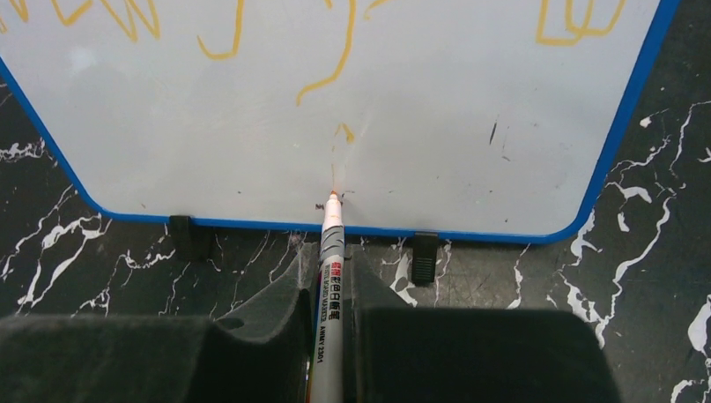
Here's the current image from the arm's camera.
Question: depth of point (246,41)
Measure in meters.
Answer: 0.168 m

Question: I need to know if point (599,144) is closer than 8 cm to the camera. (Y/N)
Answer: N

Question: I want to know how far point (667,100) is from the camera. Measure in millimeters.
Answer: 238 mm

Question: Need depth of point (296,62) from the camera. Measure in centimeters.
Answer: 17.1 cm

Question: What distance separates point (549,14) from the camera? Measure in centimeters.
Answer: 14.2 cm

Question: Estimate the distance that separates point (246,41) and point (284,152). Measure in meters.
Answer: 0.058 m

